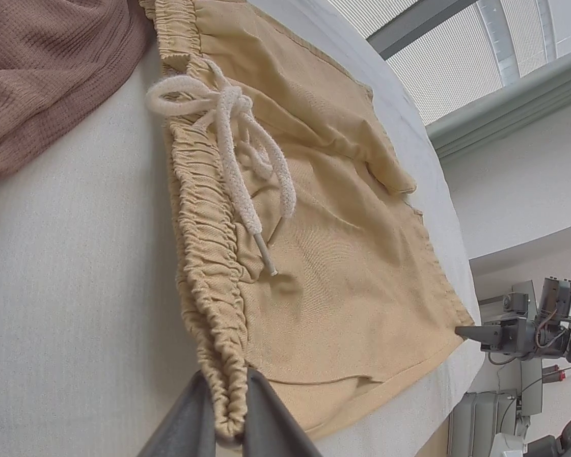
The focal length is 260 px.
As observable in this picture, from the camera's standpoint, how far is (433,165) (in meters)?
0.991

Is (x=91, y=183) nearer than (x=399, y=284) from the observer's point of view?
Yes

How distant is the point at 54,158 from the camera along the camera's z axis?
0.091 meters

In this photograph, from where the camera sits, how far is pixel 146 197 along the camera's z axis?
12.6cm

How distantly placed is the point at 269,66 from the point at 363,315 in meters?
0.215

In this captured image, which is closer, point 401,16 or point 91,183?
point 91,183

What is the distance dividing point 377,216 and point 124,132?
0.244 meters

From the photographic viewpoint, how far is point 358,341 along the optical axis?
215mm

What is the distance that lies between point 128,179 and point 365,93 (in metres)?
0.483

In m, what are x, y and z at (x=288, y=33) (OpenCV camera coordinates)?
(0.016, -0.266, 0.318)

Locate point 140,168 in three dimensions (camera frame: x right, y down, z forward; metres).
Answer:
(-0.078, -0.034, 0.128)

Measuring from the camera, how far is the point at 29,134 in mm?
70

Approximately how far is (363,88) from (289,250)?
0.443m

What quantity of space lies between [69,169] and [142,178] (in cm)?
3.9

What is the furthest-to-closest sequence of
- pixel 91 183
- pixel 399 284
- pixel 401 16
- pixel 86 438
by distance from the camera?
1. pixel 401 16
2. pixel 399 284
3. pixel 91 183
4. pixel 86 438

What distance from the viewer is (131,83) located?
5.47 inches

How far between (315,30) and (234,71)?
1.434 ft

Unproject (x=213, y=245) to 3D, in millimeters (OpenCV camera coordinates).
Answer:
(-29, 7, 104)

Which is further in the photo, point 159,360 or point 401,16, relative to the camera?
point 401,16

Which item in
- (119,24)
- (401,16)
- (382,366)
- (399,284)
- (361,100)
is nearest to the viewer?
(119,24)

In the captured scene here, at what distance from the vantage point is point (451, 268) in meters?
0.635

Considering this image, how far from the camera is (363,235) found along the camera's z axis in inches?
10.48

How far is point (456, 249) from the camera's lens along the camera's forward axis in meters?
0.799
